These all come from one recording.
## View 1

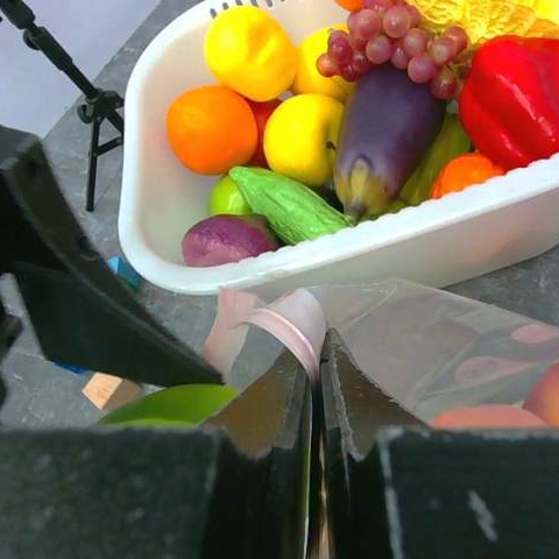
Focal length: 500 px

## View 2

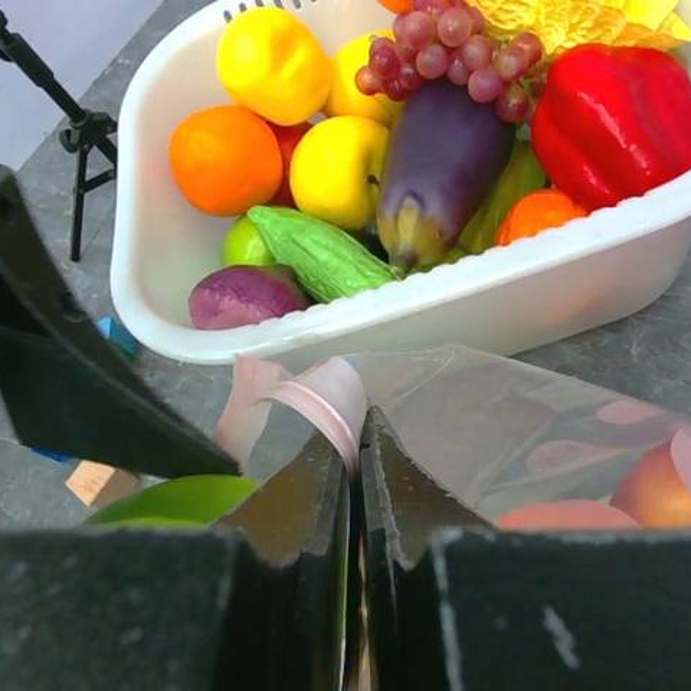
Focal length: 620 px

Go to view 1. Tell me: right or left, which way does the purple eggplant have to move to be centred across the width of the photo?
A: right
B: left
B: left
